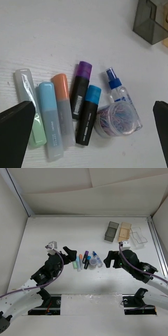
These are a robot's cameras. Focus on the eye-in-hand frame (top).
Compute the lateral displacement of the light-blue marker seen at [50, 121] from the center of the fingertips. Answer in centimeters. From here, 7.0 centimeters to the left.
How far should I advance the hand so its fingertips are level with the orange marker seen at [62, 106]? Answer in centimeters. Approximately 9.3 centimeters.
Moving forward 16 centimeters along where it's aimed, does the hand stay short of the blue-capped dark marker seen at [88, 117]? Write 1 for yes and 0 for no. 0
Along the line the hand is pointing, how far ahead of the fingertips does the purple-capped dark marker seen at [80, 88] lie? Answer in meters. 0.135 meters more.
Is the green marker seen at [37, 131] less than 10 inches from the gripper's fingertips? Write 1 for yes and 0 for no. 1
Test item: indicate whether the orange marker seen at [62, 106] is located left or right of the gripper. Going by the photo, left.
